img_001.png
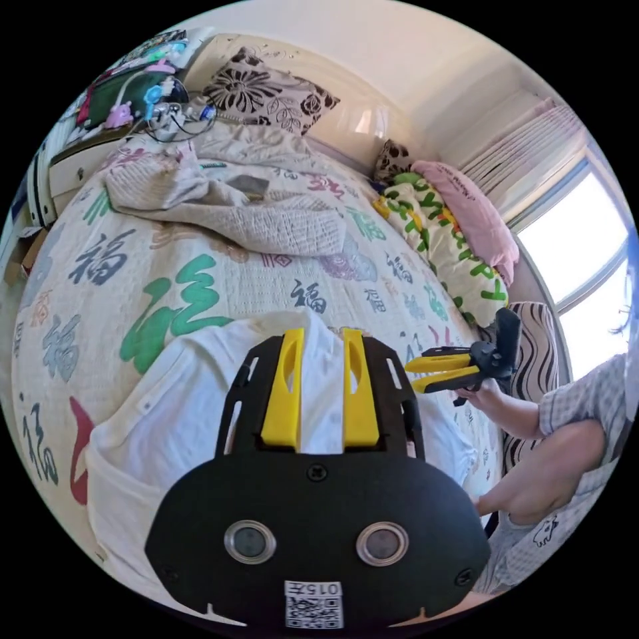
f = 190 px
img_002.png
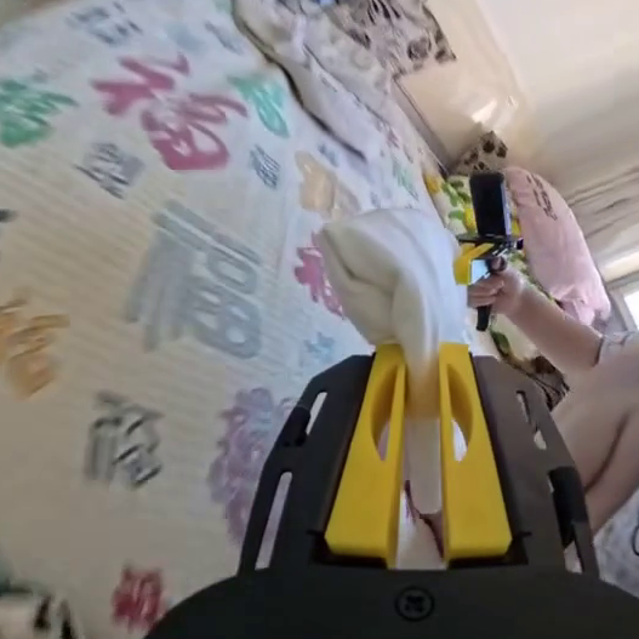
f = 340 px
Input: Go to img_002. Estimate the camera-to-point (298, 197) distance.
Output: About 61.2 centimetres.
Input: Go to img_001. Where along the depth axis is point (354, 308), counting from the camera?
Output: Estimated at 38.6 centimetres.
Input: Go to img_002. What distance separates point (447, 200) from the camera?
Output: I'd say 136.2 centimetres.
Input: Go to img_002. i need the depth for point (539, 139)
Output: The depth is 191.0 centimetres.
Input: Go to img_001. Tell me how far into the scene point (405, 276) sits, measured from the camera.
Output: 60.1 centimetres.
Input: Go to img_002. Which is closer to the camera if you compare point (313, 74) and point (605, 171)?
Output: Point (313, 74) is closest.
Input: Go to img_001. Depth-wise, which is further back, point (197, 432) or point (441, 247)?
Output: Looks like point (441, 247).
